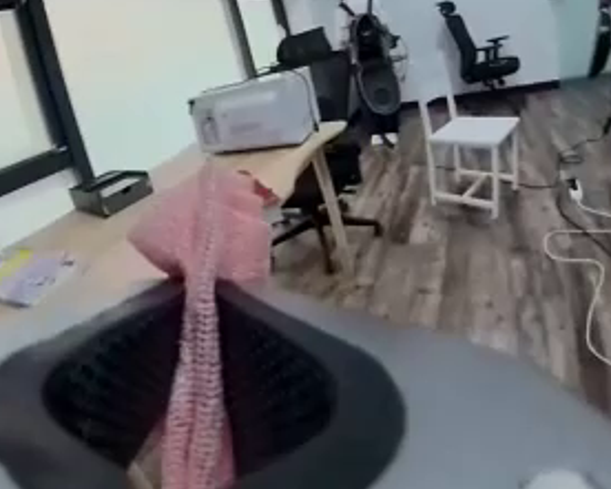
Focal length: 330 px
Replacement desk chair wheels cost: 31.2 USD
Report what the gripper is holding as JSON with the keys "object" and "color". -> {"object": "cloth", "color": "pink"}
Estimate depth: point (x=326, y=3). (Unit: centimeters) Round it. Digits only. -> 336
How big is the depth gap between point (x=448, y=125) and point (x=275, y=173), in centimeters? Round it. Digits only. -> 97
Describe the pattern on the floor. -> wood-plank grain
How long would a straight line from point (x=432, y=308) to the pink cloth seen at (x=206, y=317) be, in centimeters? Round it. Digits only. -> 149
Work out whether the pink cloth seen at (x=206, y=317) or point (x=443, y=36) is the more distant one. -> point (x=443, y=36)
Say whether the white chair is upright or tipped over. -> upright
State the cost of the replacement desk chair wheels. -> 31.2 USD
